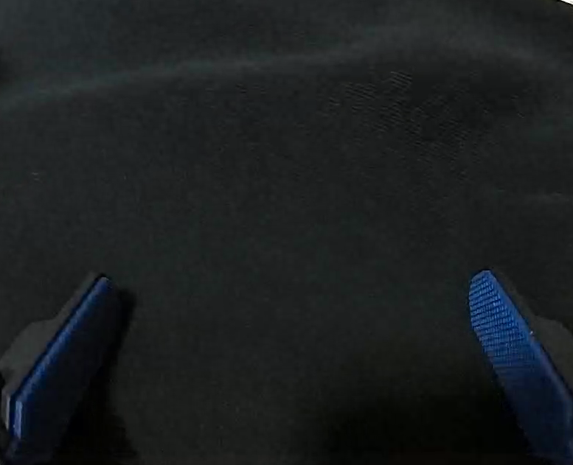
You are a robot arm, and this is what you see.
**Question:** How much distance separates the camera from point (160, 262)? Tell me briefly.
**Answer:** Somewhere near 12.0 centimeters.

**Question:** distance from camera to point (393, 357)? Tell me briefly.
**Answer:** Roughly 10.5 centimeters from the viewpoint.

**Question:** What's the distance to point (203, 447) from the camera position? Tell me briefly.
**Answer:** It's 9.7 centimeters away.

